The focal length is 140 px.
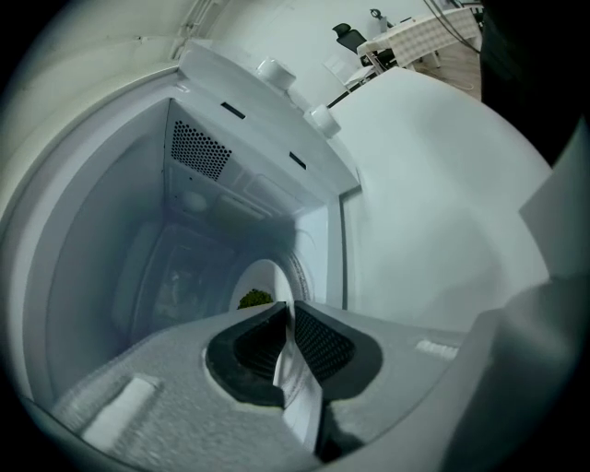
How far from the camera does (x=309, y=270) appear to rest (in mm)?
140

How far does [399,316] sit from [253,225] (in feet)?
0.686

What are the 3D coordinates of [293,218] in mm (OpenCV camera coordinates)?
(1, -20, 180)

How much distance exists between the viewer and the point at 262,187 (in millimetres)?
138

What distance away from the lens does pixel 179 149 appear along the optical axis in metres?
0.098

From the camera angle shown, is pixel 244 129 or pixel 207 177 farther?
pixel 207 177

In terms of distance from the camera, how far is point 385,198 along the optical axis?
0.154 m

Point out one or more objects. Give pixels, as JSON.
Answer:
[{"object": "green food", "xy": [256, 300]}]

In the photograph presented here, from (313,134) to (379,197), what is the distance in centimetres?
11.3

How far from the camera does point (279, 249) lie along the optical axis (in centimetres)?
18.2

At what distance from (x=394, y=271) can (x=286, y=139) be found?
17.2 centimetres

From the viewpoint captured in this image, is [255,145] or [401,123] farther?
[401,123]

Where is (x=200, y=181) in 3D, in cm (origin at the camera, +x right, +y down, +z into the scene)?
(-10.2, -5.9, 13.2)

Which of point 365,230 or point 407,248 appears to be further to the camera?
point 365,230

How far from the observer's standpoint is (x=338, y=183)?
173 millimetres

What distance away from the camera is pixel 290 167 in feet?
0.424

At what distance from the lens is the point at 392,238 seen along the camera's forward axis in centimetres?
13.2

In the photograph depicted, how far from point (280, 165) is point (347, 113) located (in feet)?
1.284
